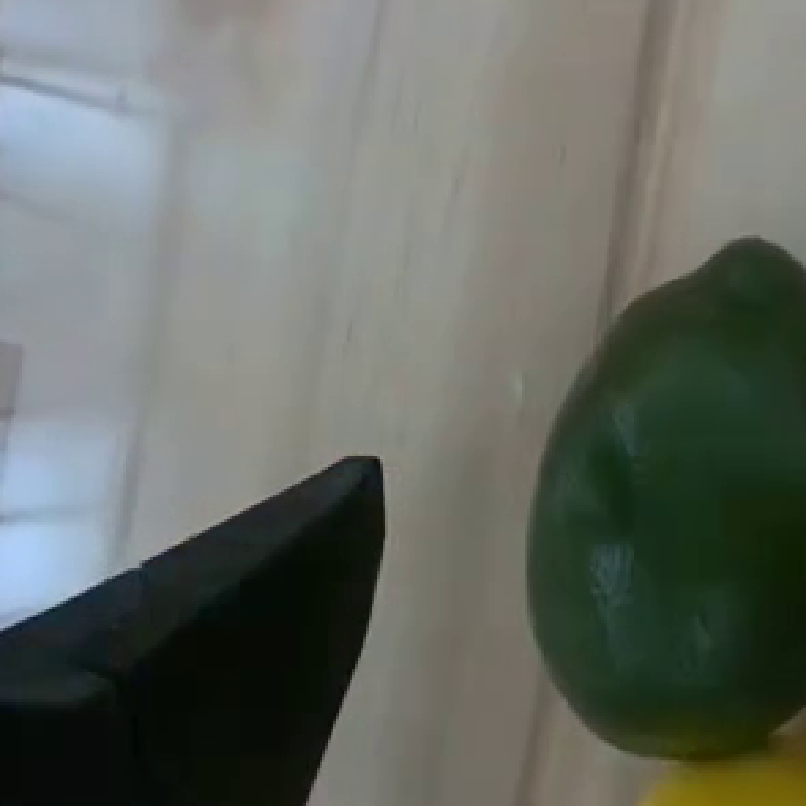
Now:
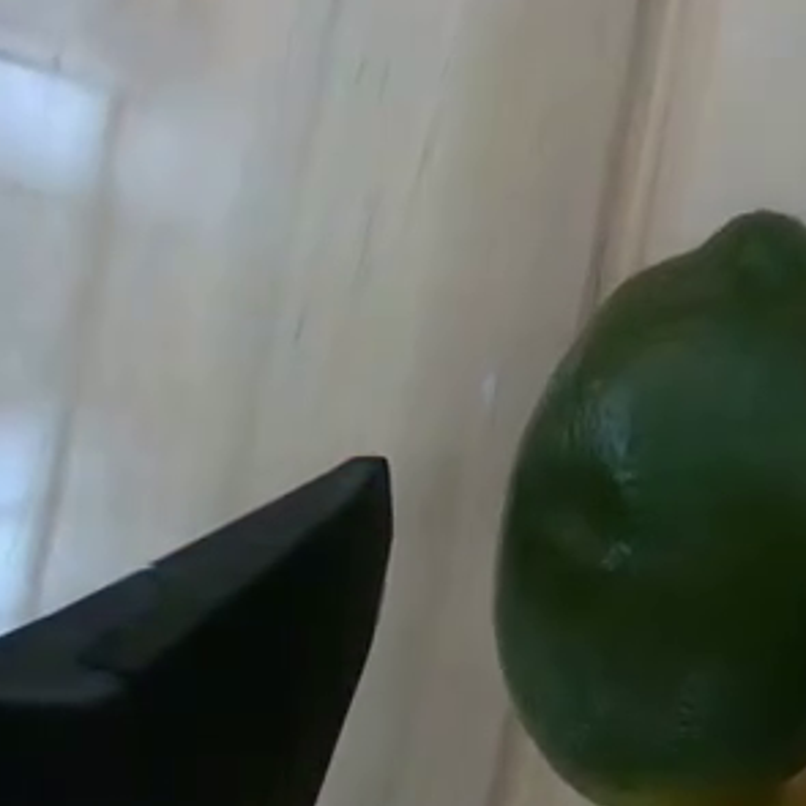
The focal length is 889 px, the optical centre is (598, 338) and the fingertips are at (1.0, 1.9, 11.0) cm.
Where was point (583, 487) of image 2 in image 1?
[599, 481]
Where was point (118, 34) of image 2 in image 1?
[177, 78]
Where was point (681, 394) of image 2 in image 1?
[680, 404]
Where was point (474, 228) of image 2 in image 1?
[501, 247]
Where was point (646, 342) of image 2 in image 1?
[650, 359]
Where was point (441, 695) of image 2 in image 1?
[476, 660]
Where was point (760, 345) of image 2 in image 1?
[748, 361]
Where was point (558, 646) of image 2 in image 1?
[581, 611]
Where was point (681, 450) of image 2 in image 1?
[681, 451]
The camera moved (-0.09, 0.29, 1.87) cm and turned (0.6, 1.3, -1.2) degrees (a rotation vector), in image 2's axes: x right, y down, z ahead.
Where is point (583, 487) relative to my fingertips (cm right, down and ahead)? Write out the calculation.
Same point in image 1: (599, 481)
Lens distortion: small
Corrected for the turn = (599, 481) rotated by (-0.6, -1.3, 1.2) degrees = (576, 490)
Disparity in x = 576 − 583 = -7 px, too small to triangulate
Depth ≈ 10.2 cm
Right of the camera = (x − centre x) × depth ÷ focal length = (583 − 598) × 10.2 ÷ 889 = -0.2 cm
Down from the camera = (y − centre y) × depth ÷ focal length = (487 − 338) × 10.2 ÷ 889 = 1.7 cm
From the fingertips = (right, down, depth) − fingertips = (-0.2, 1.7, 10.2) − (1.0, 1.9, 11.0) = (-1.2, -0.2, -0.8) cm
Between the fingers? yes
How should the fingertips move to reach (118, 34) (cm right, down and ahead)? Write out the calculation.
Same point in image 1: (177, 78)
Lens distortion: small
Corrected for the turn = (177, 78) rotated by (-0.6, -1.3, 1.2) degrees = (159, 76)
Disparity in y = 76 − 34 = 42 px
Pixels from centre = 76 − 338 = -262 px
Depth = (focal length × move down − pixels from centre × move ahead) ÷ disparity = (889 × 0.29 − (-262) × 1.87) ÷ 42 = (257.81 − (-489.94)) ÷ 42 = 747.75 ÷ 42 = 17.8 cm
Right of the camera = (x − centre x) × depth ÷ focal length = (118 − 598) × 17.8 ÷ 889 = -9.6 cm
Down from the camera = (y − centre y) × depth ÷ focal length = (34 − 338) × 17.8 ÷ 889 = -6.1 cm
From the fingertips = (right, down, depth) − fingertips = (-9.6, -6.1, 17.8) − (1.0, 1.9, 11.0) = (-10.6, -8.0, 6.8) cm
Between the fingers? no
